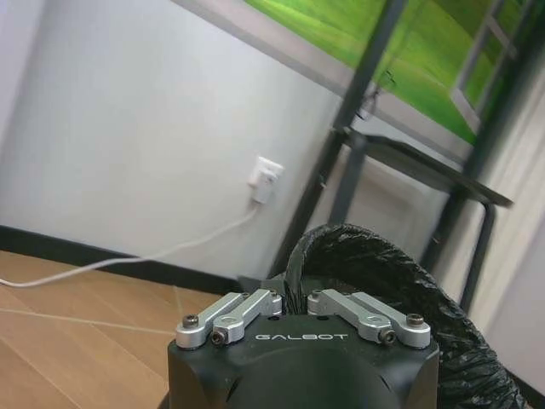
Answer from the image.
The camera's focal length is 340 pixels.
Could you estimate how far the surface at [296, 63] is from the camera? Maybe 922 millimetres.
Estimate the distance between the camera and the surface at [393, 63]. That's 1031 millimetres.
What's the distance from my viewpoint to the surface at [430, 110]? The camera is 1129 millimetres from the surface at [430, 110].
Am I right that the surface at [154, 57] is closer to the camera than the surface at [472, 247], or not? yes
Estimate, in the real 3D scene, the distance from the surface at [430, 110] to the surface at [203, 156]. Straight line: 778 millimetres.
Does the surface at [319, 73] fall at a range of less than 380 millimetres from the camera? no
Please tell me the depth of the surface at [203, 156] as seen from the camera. 900 millimetres.
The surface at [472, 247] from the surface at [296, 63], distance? approx 859 millimetres
